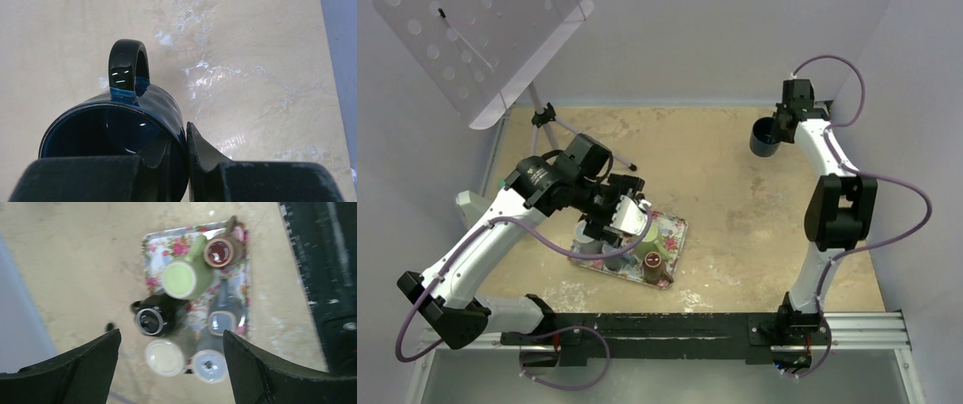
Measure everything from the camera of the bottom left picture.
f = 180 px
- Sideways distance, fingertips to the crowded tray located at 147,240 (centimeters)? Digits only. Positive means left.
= +6.3
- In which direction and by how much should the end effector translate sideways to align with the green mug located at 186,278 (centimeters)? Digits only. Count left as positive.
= -1.5
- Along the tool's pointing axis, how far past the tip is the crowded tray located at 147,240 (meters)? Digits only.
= 0.277
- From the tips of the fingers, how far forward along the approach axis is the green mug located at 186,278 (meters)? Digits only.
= 0.132
